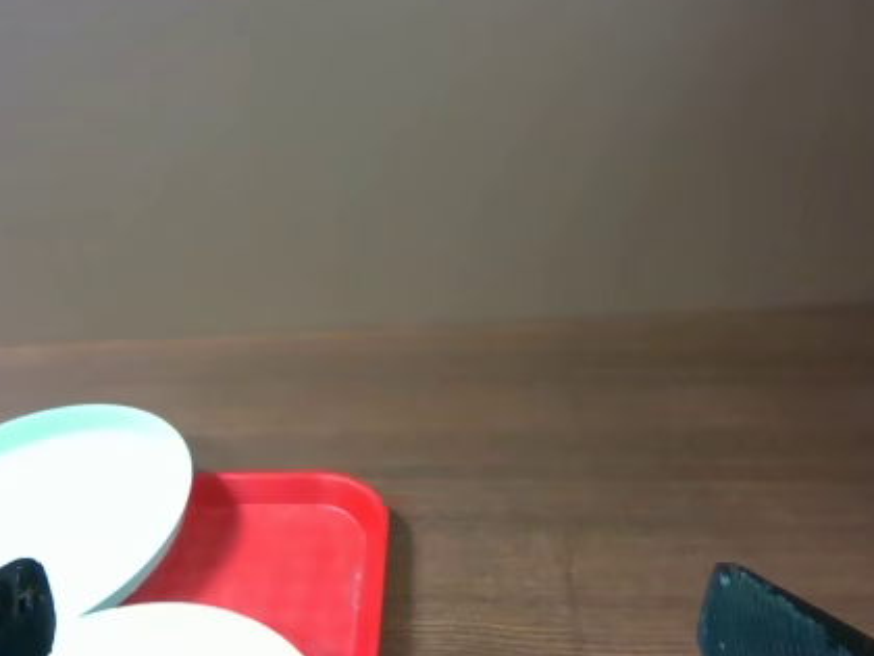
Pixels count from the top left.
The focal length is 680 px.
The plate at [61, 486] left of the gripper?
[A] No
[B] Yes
B
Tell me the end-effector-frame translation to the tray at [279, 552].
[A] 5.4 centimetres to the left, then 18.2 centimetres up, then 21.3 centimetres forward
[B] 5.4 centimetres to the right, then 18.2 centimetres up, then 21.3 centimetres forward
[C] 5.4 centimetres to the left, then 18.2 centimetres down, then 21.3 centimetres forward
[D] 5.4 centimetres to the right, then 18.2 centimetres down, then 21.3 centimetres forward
C
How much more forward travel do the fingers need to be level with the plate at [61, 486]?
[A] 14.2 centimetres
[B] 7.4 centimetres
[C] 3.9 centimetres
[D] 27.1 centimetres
D
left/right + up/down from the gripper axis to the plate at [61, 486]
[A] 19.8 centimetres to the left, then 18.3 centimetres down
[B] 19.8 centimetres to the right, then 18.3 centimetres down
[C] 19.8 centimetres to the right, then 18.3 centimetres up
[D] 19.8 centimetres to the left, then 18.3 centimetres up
A
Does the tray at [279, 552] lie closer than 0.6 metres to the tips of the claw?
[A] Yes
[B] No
A
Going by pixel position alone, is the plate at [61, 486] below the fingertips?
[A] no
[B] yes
A
